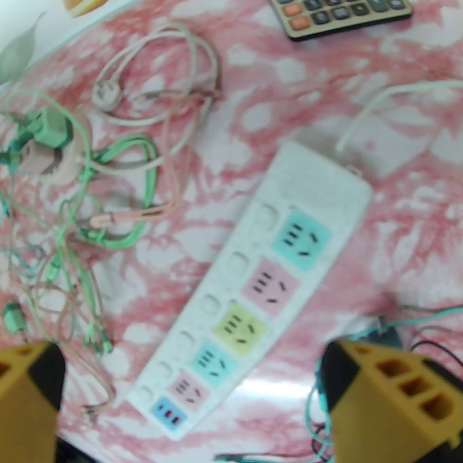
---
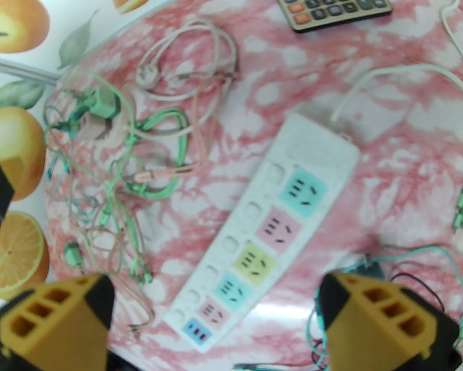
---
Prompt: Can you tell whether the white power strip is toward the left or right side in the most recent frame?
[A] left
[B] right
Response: [B]

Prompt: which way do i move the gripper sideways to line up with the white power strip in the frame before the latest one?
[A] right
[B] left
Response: [A]

